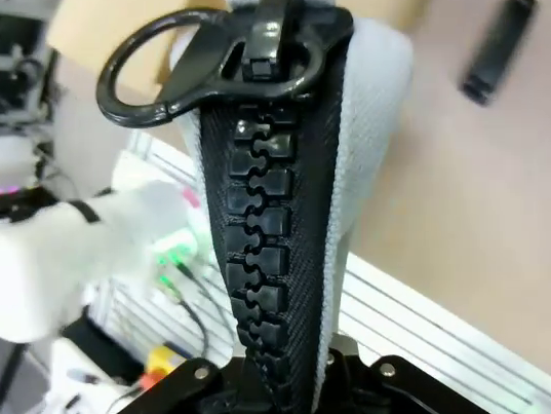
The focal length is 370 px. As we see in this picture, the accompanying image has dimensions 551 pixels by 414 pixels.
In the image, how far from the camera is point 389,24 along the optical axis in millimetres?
327

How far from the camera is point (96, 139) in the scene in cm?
184.5

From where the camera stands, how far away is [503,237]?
31.7 centimetres

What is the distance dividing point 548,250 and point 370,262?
188 mm

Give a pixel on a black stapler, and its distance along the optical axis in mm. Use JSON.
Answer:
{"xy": [500, 45], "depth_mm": 253}

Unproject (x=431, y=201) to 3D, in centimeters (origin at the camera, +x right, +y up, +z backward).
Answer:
(15.1, 0.6, -34.0)

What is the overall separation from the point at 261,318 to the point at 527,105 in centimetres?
34.5

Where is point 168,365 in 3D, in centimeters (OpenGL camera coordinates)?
(-20.2, -29.7, -64.3)

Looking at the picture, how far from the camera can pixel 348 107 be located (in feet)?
0.232

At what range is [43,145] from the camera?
1.984m

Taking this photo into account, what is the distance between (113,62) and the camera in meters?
0.090

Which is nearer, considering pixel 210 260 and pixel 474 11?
pixel 474 11

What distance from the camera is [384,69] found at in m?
0.075

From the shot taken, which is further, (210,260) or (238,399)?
(210,260)

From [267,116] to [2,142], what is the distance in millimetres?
2276

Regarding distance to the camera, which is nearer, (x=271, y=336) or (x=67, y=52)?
(x=271, y=336)

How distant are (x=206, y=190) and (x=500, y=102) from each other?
331 mm

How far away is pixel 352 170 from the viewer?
73 mm
